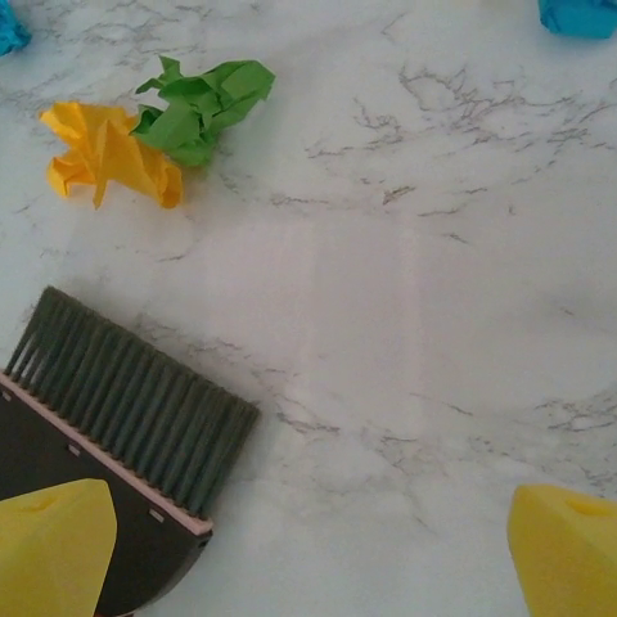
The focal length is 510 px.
**Question:** From the camera's own point of view, is the orange wad near (109, 154) toward its right or left?
**Answer:** left

**Question:** If the green wad near (203, 104) and the orange wad near (109, 154) traded places in a tray, with the orange wad near (109, 154) moving to where the green wad near (203, 104) is, which way in the image would the orange wad near (109, 154) move, left or right?
**Answer:** right

**Question:** If the robot turned its wrist camera as little as possible so that the green wad near (203, 104) ended up dead centre, would it turn right or left?
**Answer:** left

